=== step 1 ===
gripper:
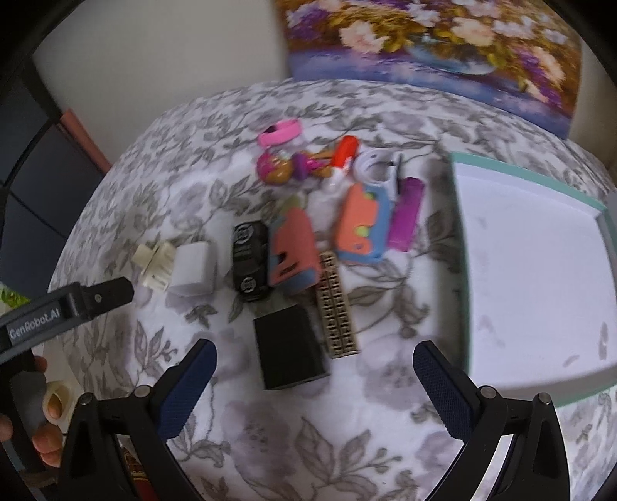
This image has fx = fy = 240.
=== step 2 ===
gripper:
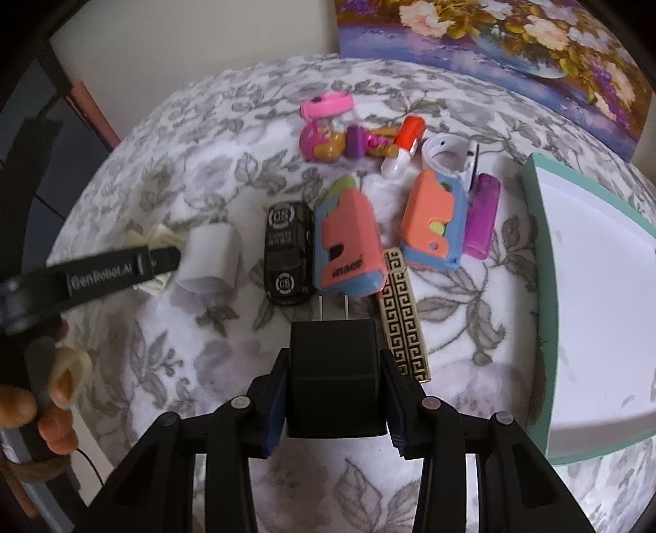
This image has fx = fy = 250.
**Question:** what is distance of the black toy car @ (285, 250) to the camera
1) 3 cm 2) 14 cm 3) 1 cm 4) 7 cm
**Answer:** 2)

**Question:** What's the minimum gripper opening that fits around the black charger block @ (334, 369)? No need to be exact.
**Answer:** 4 cm

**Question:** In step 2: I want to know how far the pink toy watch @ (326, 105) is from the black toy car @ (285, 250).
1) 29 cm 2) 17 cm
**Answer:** 2)

